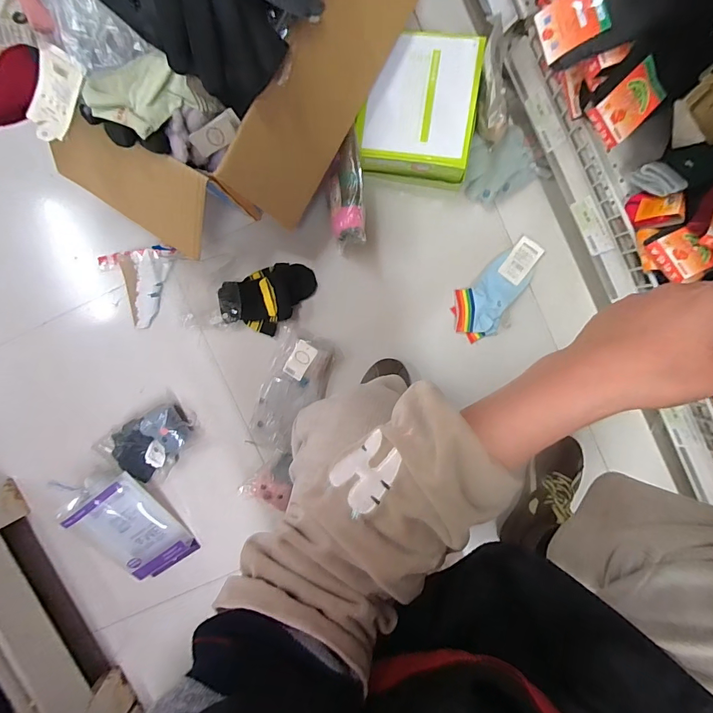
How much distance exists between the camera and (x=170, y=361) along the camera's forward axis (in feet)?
2.529

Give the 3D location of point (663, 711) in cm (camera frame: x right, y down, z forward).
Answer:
(26.9, 31.1, 35.4)

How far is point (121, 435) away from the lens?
29.47 inches

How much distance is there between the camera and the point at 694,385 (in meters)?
0.216

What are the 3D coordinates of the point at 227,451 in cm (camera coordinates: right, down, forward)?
(-25.2, 18.7, 79.2)

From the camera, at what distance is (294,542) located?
0.246 meters

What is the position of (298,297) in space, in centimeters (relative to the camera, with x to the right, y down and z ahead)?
(-10.8, -11.0, 75.2)

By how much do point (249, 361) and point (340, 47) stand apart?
512 millimetres

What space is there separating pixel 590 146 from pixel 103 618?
121.2 centimetres

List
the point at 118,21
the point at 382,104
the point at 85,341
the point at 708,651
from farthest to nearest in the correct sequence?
the point at 85,341 → the point at 382,104 → the point at 118,21 → the point at 708,651

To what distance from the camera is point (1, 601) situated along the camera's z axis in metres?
0.695

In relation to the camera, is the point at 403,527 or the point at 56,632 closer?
the point at 403,527

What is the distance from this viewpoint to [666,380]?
218 mm

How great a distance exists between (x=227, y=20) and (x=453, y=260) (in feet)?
1.579

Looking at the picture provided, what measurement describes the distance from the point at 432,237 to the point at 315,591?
0.645 m

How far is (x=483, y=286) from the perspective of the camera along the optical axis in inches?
29.33

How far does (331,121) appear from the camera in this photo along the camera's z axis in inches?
23.27

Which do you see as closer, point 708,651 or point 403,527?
point 403,527

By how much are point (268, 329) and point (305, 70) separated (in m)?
0.404

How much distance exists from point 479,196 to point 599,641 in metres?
0.649

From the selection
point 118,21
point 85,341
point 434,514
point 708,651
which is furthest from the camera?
point 85,341

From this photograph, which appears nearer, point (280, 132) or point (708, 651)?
point (708, 651)

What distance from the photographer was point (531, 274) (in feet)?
2.417
